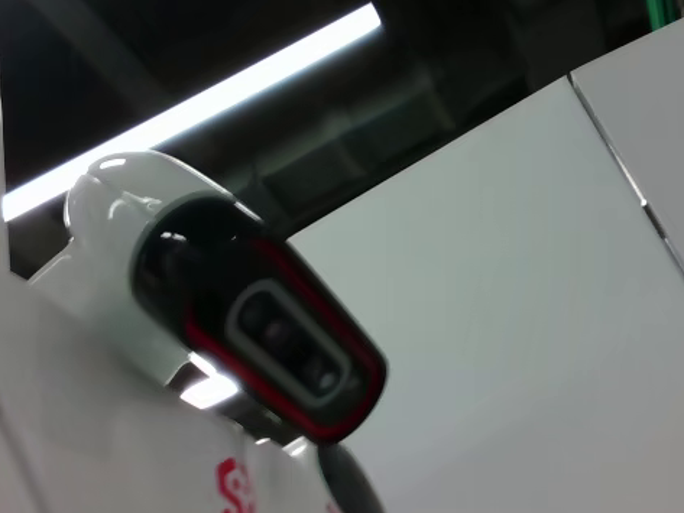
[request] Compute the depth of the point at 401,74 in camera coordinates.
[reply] 311.9 centimeters.
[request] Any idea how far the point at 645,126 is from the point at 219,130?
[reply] 231.8 centimeters.
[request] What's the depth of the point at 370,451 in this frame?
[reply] 92.2 centimeters.
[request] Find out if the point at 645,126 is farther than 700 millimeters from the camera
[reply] Yes.
